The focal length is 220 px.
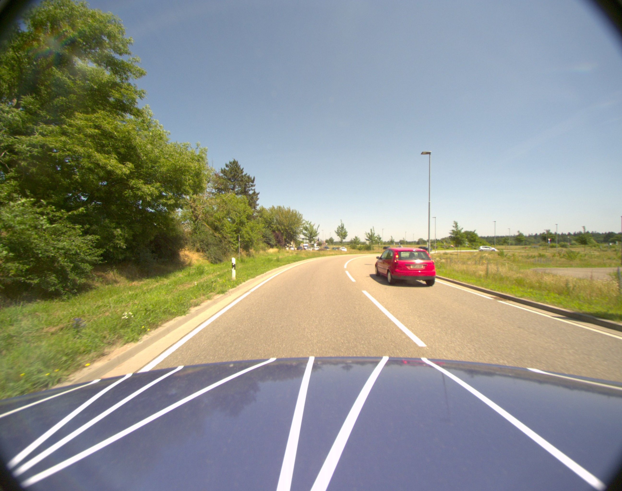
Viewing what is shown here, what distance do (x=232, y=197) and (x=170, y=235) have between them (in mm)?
14342

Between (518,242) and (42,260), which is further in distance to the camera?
(518,242)

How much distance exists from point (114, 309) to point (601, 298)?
528 inches

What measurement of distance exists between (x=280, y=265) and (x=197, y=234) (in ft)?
29.5

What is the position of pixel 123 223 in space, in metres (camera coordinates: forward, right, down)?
(9.53, -8.22, -1.08)

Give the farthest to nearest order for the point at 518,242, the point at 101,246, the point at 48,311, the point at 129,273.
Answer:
the point at 518,242, the point at 129,273, the point at 101,246, the point at 48,311

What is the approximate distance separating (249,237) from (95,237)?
16.0m

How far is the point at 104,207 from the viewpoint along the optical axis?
378 inches

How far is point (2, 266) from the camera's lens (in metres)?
5.51

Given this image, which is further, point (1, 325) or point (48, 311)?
point (48, 311)

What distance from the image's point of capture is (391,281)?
26.1 ft

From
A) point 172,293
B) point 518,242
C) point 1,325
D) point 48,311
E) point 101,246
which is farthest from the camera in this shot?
point 518,242

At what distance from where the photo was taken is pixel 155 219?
943cm

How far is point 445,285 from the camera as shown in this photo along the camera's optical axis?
6742mm

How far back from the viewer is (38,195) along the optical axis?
8654 millimetres

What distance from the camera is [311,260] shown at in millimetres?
24099

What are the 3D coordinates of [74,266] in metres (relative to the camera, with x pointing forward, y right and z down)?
(6.94, -7.56, 0.59)

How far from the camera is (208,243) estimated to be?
1794 cm

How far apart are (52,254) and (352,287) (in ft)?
30.9

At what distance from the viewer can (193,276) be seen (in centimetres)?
1089

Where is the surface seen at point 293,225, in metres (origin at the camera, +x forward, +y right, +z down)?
(60.61, -5.12, -6.24)

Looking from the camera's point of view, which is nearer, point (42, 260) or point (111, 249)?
point (42, 260)

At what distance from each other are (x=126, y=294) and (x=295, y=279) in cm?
665
